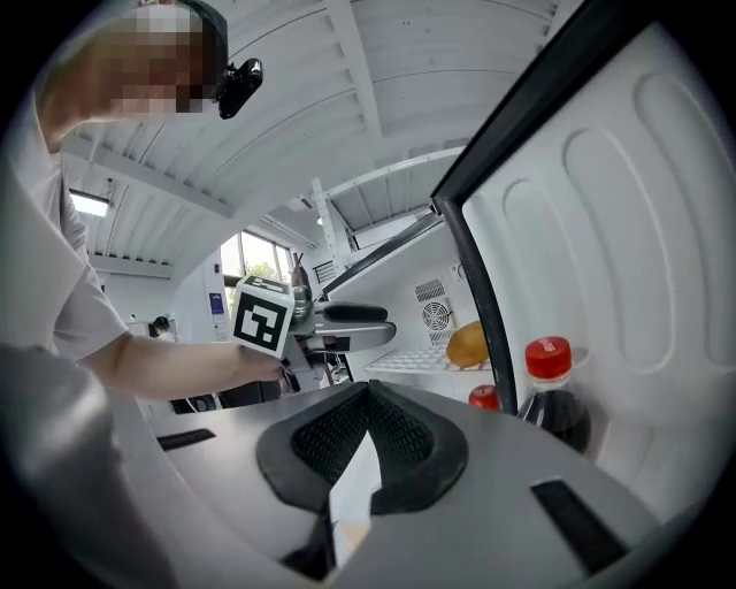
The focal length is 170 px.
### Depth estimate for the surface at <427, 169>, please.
approx. 863 mm

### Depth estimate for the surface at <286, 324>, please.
approx. 162 mm

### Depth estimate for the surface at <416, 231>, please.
approx. 248 mm

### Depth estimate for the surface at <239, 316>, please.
approx. 152 mm

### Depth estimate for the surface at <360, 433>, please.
approx. 92 mm

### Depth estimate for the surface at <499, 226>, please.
approx. 113 mm

